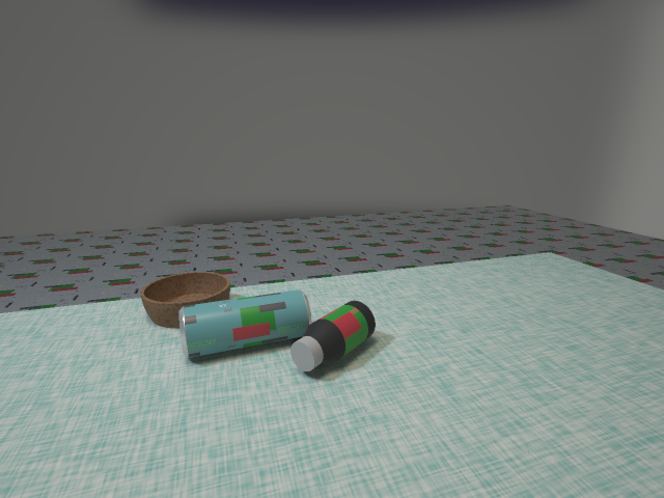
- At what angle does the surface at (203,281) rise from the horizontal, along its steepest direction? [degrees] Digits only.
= 81
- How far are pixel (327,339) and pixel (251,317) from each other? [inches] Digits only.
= 3.4
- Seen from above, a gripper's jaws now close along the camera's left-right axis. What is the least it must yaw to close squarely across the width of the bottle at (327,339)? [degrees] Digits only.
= 38
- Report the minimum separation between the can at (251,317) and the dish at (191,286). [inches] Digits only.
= 1.1
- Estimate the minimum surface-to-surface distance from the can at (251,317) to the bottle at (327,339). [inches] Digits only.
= 0.5
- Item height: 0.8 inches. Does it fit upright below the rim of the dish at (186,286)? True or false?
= True.
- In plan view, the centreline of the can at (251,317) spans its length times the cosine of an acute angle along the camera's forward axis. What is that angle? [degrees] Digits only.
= 69
